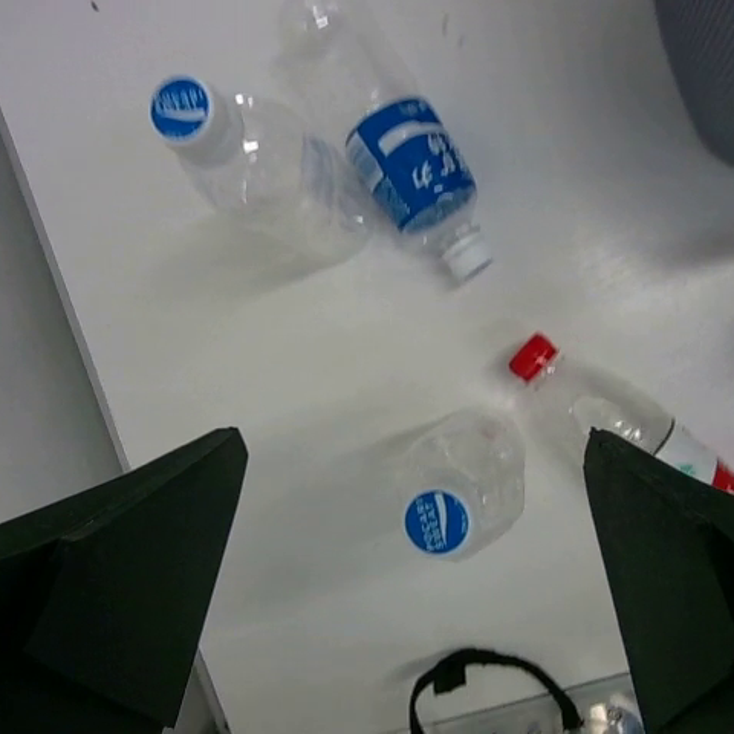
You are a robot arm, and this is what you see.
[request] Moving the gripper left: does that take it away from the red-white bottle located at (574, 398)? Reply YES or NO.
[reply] YES
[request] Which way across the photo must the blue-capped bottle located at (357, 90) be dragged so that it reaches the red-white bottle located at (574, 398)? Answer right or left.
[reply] right
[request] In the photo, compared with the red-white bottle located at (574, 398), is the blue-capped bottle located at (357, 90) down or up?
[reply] up
